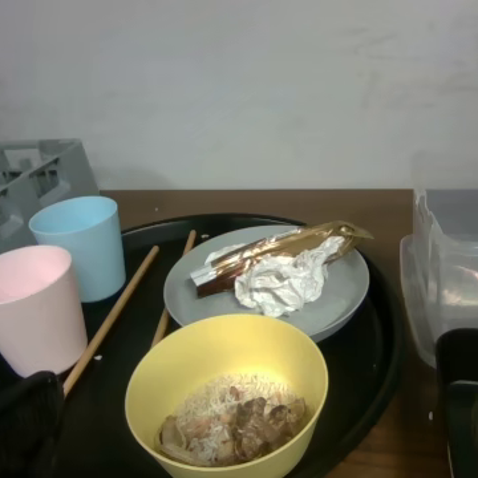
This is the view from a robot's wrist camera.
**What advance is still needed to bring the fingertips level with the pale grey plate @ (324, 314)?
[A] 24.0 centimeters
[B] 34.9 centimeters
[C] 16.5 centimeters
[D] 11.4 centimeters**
A

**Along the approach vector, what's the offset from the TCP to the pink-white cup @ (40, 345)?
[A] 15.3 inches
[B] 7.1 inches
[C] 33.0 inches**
B

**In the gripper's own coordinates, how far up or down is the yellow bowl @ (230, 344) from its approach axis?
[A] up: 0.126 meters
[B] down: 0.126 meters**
B

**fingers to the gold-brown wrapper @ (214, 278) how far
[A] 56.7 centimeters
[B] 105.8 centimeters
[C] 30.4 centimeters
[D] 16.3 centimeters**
C

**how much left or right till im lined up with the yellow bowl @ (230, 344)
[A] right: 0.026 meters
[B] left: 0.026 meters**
B

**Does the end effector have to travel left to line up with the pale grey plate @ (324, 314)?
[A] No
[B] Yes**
A

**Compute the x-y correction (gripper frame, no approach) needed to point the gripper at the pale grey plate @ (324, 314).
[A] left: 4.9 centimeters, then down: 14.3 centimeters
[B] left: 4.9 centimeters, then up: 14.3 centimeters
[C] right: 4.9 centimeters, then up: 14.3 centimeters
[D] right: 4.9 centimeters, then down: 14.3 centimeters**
D

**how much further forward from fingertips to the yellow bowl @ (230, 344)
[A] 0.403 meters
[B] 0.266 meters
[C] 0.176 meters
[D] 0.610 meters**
C

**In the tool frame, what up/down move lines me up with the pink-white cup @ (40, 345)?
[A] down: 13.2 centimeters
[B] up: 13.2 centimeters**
A

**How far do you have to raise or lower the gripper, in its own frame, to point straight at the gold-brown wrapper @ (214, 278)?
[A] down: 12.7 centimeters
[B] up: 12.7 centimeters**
A

